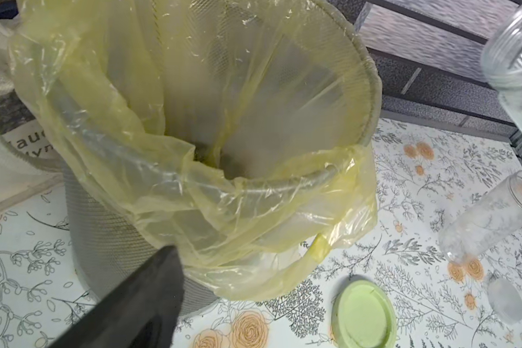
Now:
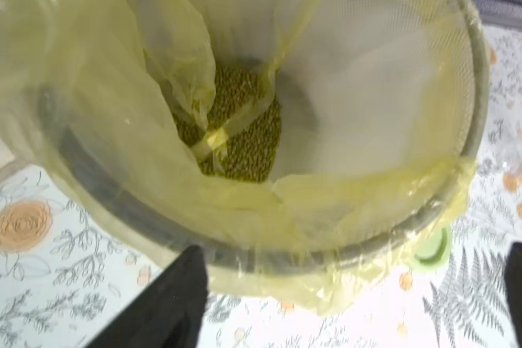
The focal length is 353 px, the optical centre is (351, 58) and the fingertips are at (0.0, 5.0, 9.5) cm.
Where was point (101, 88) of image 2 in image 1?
[82, 63]
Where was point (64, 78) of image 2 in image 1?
[70, 36]
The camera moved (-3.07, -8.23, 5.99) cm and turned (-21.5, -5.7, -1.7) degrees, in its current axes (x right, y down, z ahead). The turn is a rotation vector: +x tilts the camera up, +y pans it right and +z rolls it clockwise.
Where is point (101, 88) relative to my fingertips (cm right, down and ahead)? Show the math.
Match in image 1: (82, 63)
Lens distortion: small
Without the rotation = (82, 63) rotated by (21.5, 5.7, 1.7) degrees = (120, -79)
Parallax in y = -79 − 88 = -167 px
Pixels from centre = -79 − 58 = -137 px
Depth = (focal length × move down − pixels from centre × move ahead) / parallax = (353 × (-8.23) − (-137) × 5.99) / (-167) = (-2905.19 − (-820.63)) / (-167) = -2084.56 / (-167) = 12.5 cm
Right of the camera = (x − centre x) × depth / focal length = (101 − 351) × 12.5 / 353 = -8.9 cm
Down from the camera = (y − centre y) × depth / focal length = (88 − 58) × 12.5 / 353 = 1.1 cm
Offset = (right, down, depth) − fingertips = (-8.9, 1.1, 12.5) − (0.0, 5.0, 9.5) = (-8.9, -3.9, 3.0) cm
Between the fingers? no
